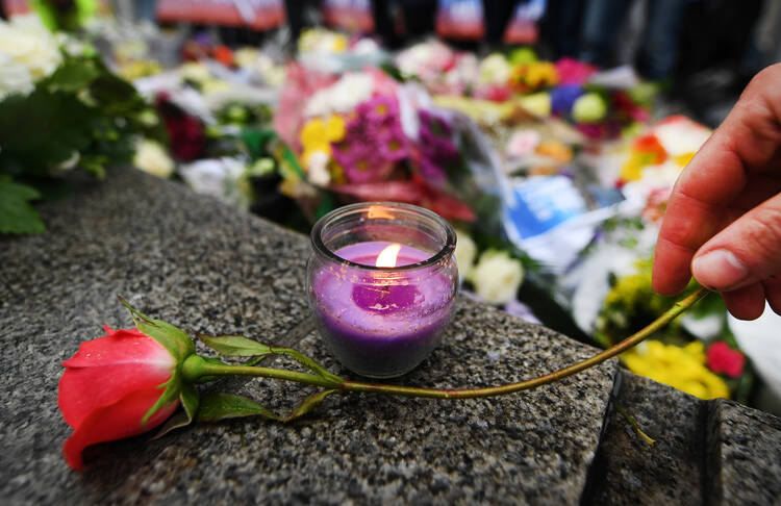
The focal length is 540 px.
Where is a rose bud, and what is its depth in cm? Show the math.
Pixel: (124, 384)
Edge pixels: (64, 445), (186, 334)
Size in the image = √((186 − 64)² + (445 − 334)²) = 165 px
Real size ≈ 6.7 cm
Depth = focal length × real size / size in the image = 540 × 6.7 / 165 = 21.9 cm
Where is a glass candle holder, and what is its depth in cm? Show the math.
Pixel: (382, 285)
Edge pixels: (378, 377), (384, 202)
Size in the image = √((384 − 378)² + (377 − 202)²) = 175 px
Real size ≈ 8.7 cm
Depth = focal length × real size / size in the image = 540 × 8.7 / 175 = 26.8 cm
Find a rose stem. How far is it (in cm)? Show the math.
Pixel: (419, 391)
Edge pixels: (190, 375), (706, 292)
Size in the image = √((706 − 190)² + (375 − 292)²) = 523 px
Real size ≈ 23.3 cm
Depth = focal length × real size / size in the image = 540 × 23.3 / 523 = 24.1 cm
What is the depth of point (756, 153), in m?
0.28
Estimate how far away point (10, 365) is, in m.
0.29
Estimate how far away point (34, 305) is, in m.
0.34
